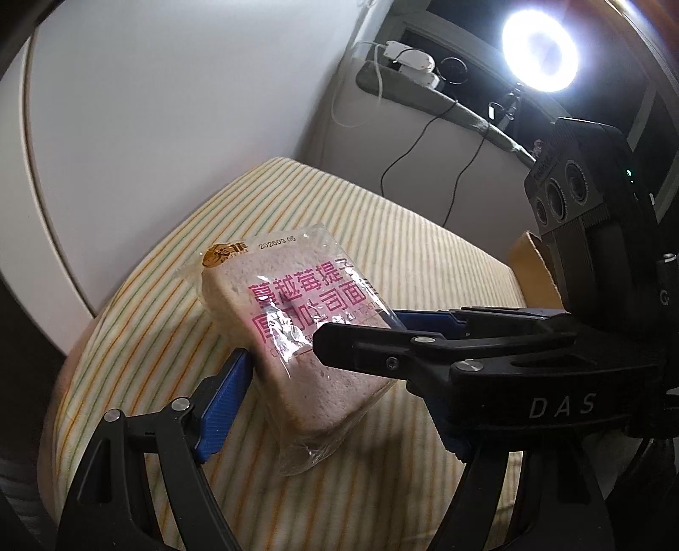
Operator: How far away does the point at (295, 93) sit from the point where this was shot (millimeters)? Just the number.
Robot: 341
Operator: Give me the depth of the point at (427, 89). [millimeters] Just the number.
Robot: 453
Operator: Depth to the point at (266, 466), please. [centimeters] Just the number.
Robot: 10.9
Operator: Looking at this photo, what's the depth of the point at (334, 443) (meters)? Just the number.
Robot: 0.108
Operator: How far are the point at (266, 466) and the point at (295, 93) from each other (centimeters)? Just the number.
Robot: 46.7
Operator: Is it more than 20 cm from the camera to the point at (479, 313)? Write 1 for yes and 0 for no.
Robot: 0
